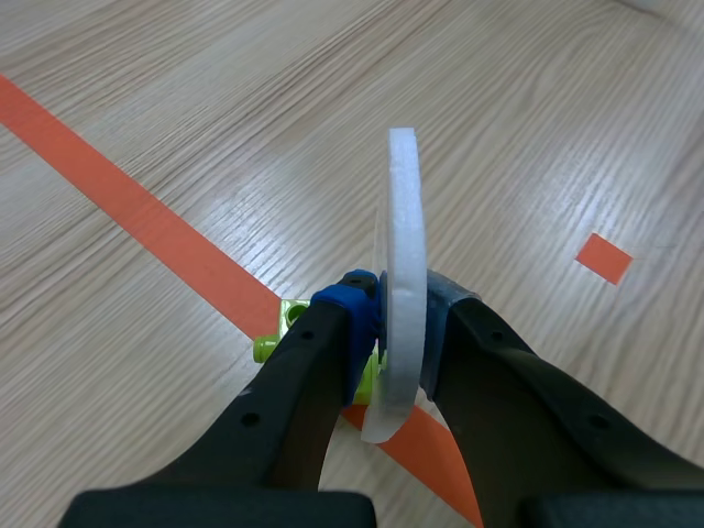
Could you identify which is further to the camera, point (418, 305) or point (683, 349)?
point (683, 349)

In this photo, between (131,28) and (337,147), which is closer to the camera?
(337,147)

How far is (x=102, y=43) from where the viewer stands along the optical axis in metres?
0.236

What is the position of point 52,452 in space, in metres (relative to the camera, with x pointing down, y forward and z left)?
(0.063, 0.149, 0.106)

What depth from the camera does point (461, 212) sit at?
19.4 cm

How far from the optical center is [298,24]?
0.243 metres

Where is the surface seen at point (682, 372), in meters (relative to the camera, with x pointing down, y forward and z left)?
(0.039, 0.165, -0.126)

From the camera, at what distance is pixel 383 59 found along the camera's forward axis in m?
0.233

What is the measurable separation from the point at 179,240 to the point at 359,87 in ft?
0.392

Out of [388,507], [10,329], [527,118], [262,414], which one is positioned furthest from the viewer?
[527,118]

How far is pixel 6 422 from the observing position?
0.500ft

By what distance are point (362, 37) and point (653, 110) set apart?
160 mm

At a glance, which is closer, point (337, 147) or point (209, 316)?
point (209, 316)

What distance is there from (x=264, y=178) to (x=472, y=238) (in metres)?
0.097

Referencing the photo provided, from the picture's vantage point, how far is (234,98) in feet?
0.718

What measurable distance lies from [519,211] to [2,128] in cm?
25.0

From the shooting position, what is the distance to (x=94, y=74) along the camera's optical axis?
0.226 m

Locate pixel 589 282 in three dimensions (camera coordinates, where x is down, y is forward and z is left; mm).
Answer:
(4, 181, -98)

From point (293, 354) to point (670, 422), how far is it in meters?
0.153

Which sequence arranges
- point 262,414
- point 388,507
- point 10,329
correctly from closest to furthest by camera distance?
1. point 262,414
2. point 388,507
3. point 10,329

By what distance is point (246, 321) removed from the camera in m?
0.170

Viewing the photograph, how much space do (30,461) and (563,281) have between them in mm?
211

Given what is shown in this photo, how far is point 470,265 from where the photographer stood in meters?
0.183
